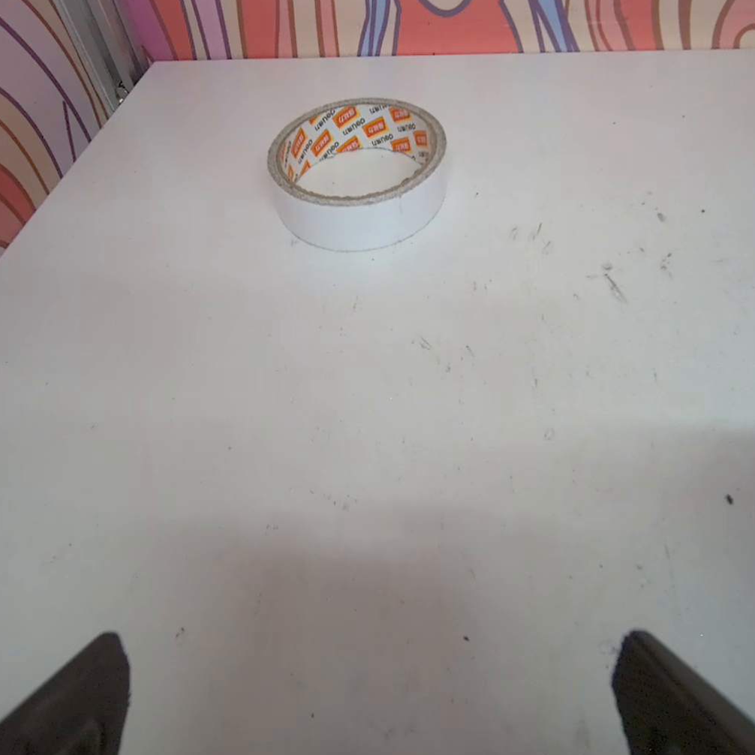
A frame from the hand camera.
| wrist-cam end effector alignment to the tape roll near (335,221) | Left 0.015m, up 0.043m |
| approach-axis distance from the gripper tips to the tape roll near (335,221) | 0.178m |
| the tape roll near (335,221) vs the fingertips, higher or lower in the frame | Higher |
